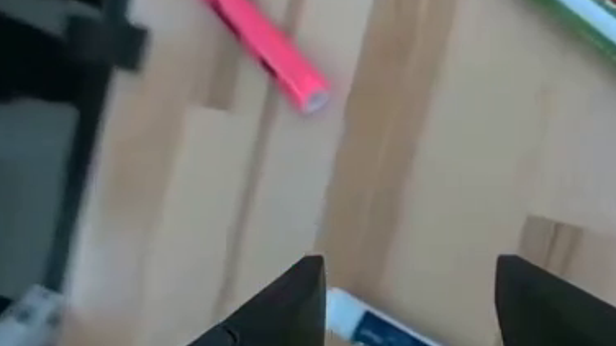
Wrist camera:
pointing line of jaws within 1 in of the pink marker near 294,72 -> no
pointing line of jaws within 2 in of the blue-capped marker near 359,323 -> no
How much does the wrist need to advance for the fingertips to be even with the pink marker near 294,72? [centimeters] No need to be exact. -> 15 cm
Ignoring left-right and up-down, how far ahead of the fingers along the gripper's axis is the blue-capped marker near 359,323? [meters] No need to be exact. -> 0.09 m
